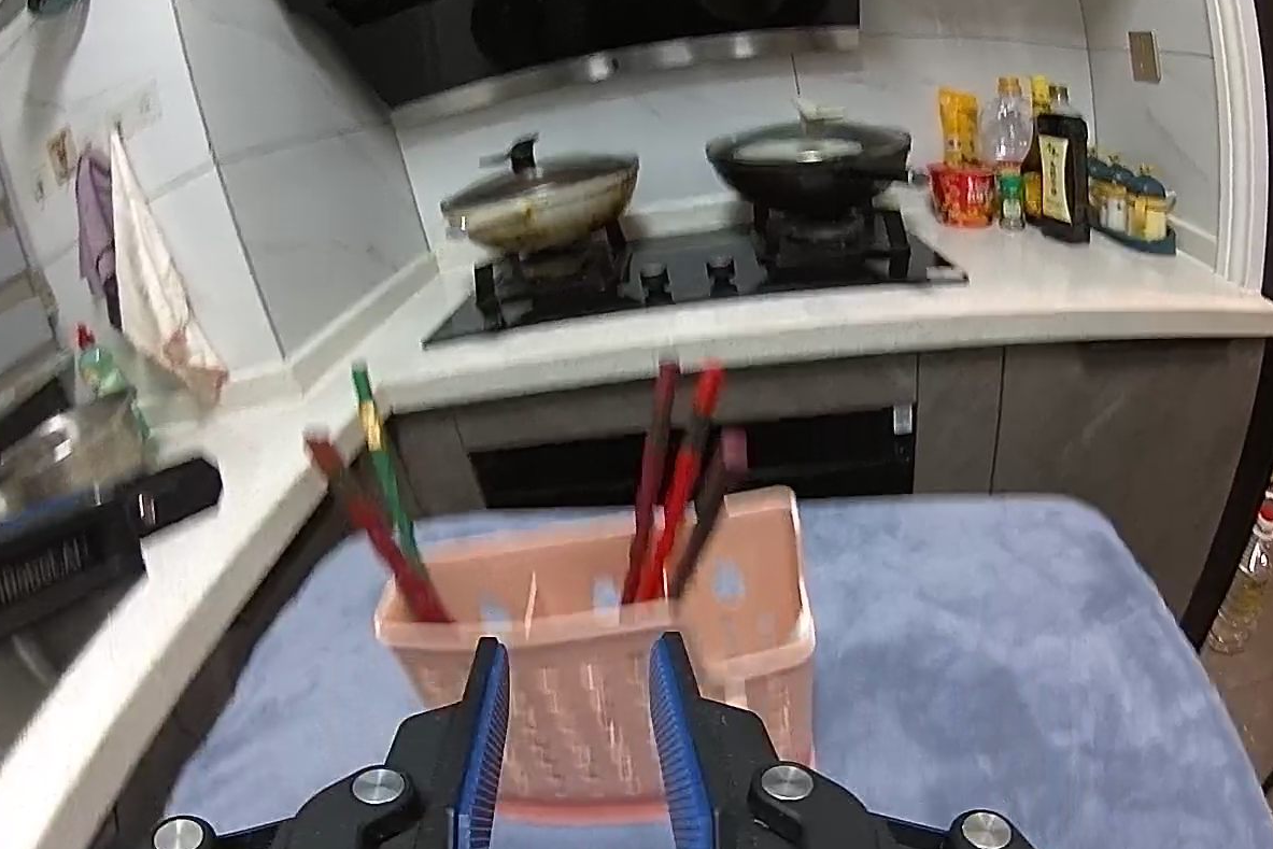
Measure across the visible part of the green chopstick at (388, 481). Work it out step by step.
Actual size ≈ 9.9 cm
Opposite edges: (354, 365), (412, 560)
Size in pixels = √((412 − 354)² + (560 − 365)²) = 203 px
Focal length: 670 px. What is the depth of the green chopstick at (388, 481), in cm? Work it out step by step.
Distance from the camera = focal length × actual size / size in pixels = 670 × 9.9 / 203 = 32.7 cm
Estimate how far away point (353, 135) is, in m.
1.042
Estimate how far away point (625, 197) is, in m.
0.950
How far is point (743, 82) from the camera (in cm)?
104.6
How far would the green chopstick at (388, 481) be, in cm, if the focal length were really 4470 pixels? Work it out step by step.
Distance from the camera = focal length × actual size / size in pixels = 4470 × 9.9 / 203 = 218.0 cm
